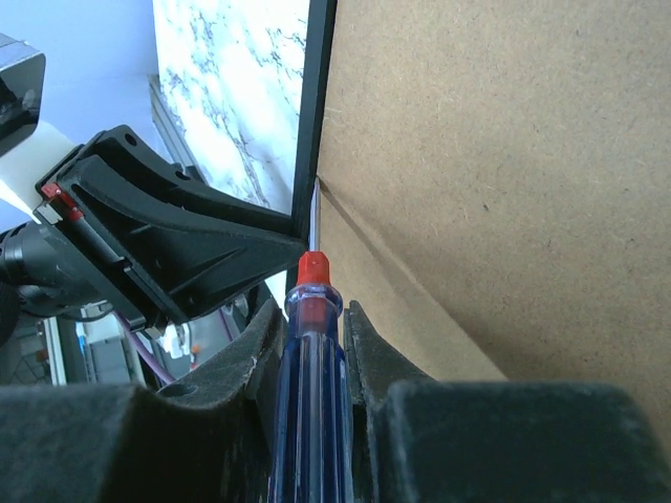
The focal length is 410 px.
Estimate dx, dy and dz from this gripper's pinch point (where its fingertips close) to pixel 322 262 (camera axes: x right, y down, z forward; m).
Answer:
(-0.001, -0.016, 0.010)

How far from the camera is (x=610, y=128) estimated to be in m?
0.09

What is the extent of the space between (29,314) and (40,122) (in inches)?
4.34

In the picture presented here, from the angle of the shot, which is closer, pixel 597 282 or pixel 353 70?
pixel 597 282

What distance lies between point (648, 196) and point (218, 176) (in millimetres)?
375

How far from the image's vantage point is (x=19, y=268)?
22.1 centimetres

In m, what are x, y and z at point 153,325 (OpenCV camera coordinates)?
(-0.105, 0.040, 0.232)

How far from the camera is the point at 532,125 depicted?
0.352 ft

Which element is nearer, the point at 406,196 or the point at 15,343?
the point at 406,196

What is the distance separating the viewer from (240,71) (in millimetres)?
296

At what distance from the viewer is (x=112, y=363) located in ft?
6.62

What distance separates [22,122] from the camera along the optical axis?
0.623 ft

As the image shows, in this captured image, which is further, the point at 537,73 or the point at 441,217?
the point at 441,217

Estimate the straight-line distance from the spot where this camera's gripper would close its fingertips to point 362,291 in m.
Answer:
0.06

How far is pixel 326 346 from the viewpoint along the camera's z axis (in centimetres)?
11.7

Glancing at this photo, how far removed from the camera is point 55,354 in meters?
2.02

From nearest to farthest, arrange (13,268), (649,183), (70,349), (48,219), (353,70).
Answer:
(649,183) → (353,70) → (48,219) → (13,268) → (70,349)

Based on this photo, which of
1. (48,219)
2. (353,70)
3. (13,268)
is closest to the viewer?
(353,70)

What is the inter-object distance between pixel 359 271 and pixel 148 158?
5.32 inches

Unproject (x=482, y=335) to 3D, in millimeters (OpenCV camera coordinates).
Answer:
(49, 28, 139)

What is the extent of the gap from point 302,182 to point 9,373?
2.53 m

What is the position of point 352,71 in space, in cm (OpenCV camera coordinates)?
(0.6, -7.5, 16.7)

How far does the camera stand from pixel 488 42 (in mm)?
112

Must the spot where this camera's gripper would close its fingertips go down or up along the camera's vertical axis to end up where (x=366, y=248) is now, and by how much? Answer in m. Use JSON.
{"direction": "up", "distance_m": 0.022}

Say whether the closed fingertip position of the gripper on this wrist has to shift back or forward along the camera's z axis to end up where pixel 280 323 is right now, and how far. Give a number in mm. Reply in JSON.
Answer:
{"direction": "back", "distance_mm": 22}

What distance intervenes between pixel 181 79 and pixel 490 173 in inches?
16.57

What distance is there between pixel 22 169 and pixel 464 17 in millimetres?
201
